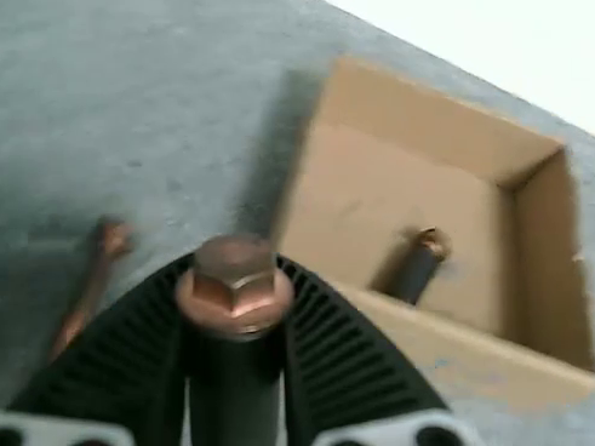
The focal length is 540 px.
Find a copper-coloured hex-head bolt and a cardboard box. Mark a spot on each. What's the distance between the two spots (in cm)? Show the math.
Copper-coloured hex-head bolt: pixel (234, 291), depth ≈ 9.8 cm
Cardboard box: pixel (399, 160), depth ≈ 35.0 cm
Gap across the image ≈ 9.0 cm
Depth gap = 35.0 − 9.8 = 25.2 cm
Total distance = √(gap across the image² + depth gap²) = √(9.0² + 25.2²) = 26.8 cm
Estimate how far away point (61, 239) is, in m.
0.256
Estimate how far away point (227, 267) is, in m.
0.102
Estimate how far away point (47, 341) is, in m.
0.227
